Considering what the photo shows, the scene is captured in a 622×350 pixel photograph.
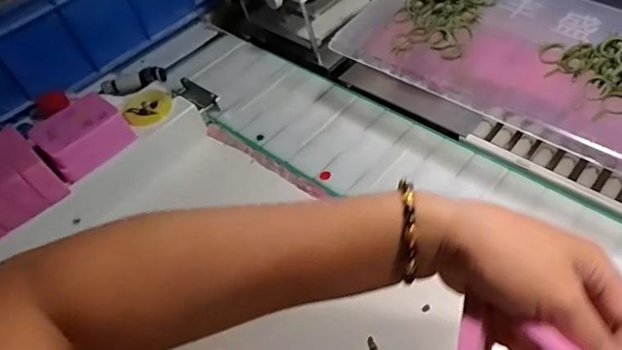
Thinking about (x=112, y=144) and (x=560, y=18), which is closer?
(x=560, y=18)

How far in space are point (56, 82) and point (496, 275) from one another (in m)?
0.585

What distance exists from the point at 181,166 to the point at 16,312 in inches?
12.18

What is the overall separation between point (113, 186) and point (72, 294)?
281 mm

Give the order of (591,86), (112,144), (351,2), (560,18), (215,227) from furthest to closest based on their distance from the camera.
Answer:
(351,2) → (112,144) → (560,18) → (591,86) → (215,227)

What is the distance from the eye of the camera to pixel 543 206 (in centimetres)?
42.6

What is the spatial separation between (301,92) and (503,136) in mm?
227

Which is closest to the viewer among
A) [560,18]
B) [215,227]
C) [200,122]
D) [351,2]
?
[215,227]

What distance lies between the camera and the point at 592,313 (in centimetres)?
23.1

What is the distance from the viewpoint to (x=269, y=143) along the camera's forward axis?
55.3 cm

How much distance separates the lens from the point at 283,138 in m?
0.551

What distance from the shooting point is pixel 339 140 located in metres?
0.528

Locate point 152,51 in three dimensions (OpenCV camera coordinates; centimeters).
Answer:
(-19.9, -16.2, 71.8)

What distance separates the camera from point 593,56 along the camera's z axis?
0.376 metres

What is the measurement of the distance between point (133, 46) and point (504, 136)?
0.475 meters

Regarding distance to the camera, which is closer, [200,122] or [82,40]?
[200,122]

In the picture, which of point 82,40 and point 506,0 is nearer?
point 506,0

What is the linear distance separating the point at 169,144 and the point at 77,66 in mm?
196

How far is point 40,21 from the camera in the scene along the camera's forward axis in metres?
0.603

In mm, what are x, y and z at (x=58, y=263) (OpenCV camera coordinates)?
(-113, 41, 269)

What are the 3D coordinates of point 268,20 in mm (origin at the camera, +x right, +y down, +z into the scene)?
(-49, -194, 662)

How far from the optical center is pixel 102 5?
64.0 cm

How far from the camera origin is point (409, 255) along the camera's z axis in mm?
261
